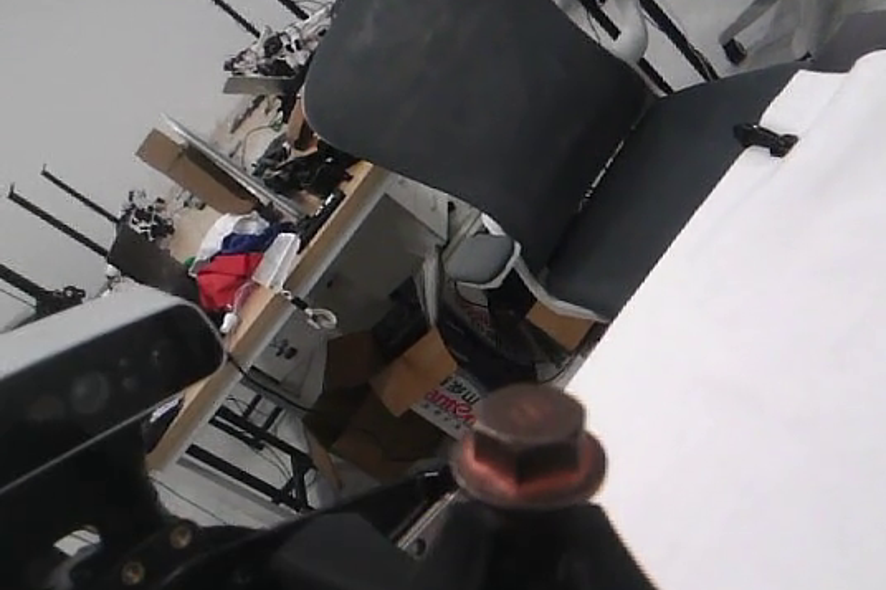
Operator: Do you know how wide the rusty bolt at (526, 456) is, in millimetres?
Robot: 18
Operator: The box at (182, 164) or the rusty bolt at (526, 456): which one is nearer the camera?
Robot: rusty bolt
